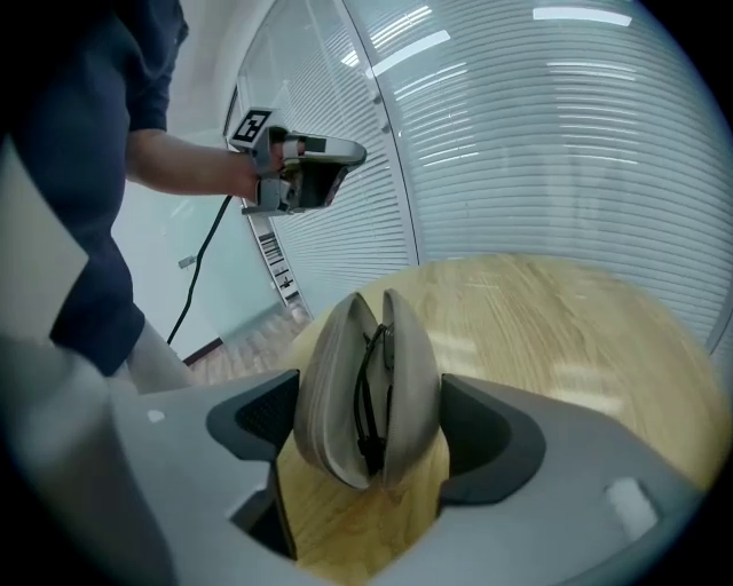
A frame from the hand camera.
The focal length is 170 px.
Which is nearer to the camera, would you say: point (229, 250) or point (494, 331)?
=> point (494, 331)
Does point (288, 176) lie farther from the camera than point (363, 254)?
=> no
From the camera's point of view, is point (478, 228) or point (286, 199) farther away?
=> point (478, 228)
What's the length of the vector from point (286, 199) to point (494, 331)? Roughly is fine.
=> 32 cm
